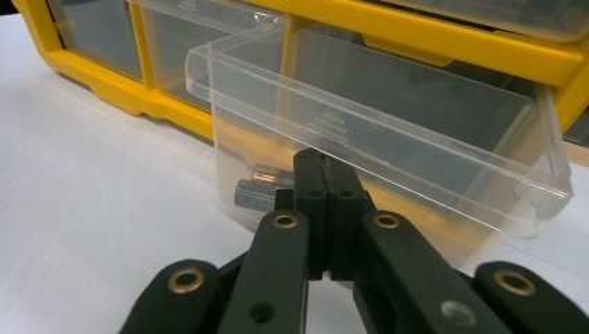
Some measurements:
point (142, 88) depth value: 24.2 centimeters
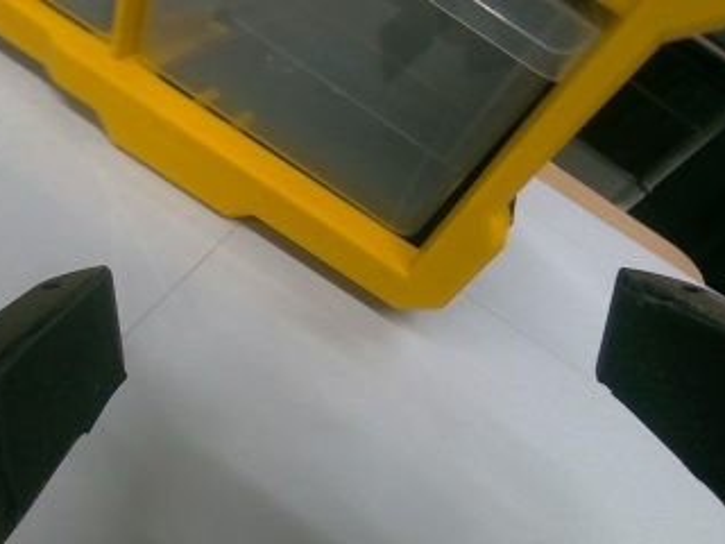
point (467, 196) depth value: 14.1 centimeters
